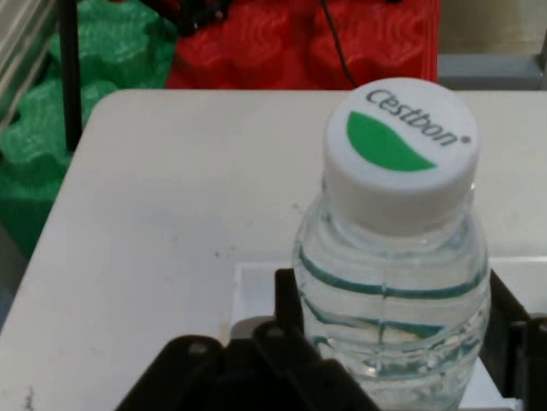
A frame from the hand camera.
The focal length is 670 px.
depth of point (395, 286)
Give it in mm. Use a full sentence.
Seen from the camera, point (395, 286) lies at a depth of 147 mm.
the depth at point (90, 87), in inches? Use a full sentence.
Relative to the camera, point (90, 87) sits at a depth of 27.9 in.
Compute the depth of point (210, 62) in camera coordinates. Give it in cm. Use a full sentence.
Relative to the camera, point (210, 62) sits at a depth of 71.8 cm.
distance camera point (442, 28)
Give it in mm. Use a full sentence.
The range from the camera to point (442, 28) is 1477 mm.
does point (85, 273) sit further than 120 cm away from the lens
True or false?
false
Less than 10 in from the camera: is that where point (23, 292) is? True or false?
false
